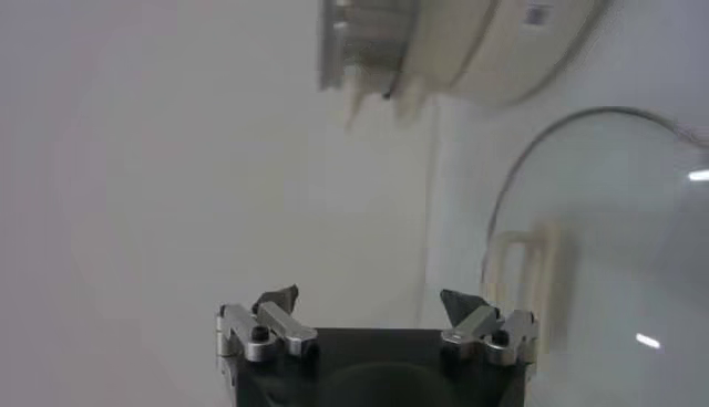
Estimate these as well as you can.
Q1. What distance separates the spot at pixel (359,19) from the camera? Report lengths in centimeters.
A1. Close to 27.3 centimeters.

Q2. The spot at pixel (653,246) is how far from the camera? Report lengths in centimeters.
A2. Roughly 23.5 centimeters.

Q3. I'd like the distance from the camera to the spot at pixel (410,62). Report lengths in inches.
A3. That's 12.3 inches.

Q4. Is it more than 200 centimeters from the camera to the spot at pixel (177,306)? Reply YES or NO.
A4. NO

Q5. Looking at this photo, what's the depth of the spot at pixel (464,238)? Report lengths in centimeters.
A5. Estimated at 51.7 centimeters.

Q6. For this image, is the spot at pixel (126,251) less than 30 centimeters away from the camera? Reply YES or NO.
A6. NO

